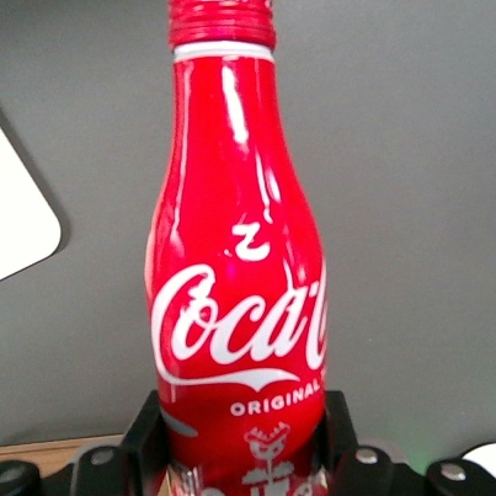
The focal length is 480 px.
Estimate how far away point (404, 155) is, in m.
0.554
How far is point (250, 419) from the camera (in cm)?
11.5
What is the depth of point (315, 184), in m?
0.552
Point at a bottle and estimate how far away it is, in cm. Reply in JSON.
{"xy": [235, 260], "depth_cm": 10.8}
